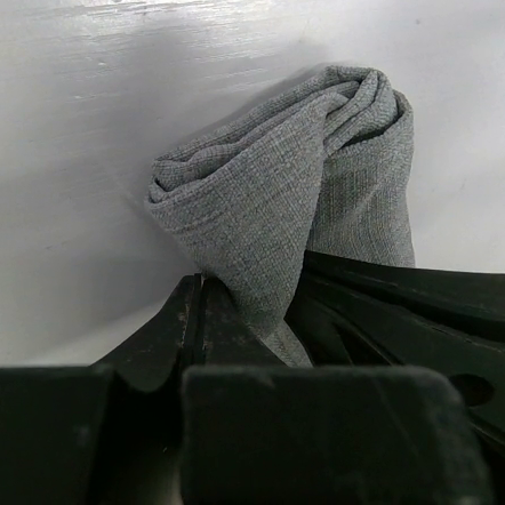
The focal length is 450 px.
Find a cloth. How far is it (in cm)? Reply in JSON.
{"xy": [306, 173], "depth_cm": 12.2}
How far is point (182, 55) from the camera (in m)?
0.124
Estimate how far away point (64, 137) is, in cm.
11.8
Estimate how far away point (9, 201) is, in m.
0.118
